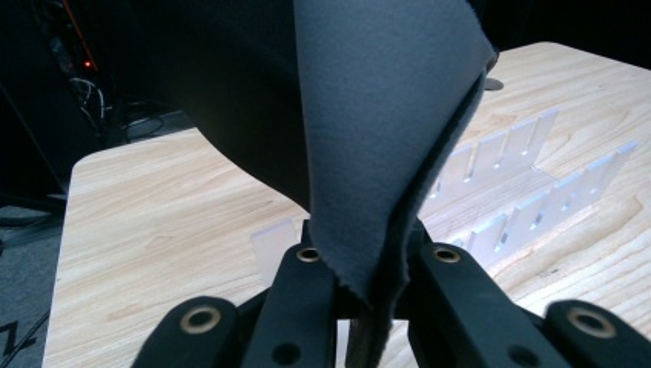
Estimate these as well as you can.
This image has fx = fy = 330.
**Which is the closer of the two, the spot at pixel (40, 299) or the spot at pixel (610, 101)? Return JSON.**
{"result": "spot at pixel (610, 101)"}

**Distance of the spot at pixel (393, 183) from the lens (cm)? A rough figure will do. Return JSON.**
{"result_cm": 7}

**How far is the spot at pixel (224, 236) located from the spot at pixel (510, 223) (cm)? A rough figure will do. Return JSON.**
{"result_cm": 22}

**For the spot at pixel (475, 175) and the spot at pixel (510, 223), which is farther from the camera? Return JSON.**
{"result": "spot at pixel (475, 175)"}

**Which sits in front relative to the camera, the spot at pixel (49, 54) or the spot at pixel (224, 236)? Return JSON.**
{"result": "spot at pixel (224, 236)"}

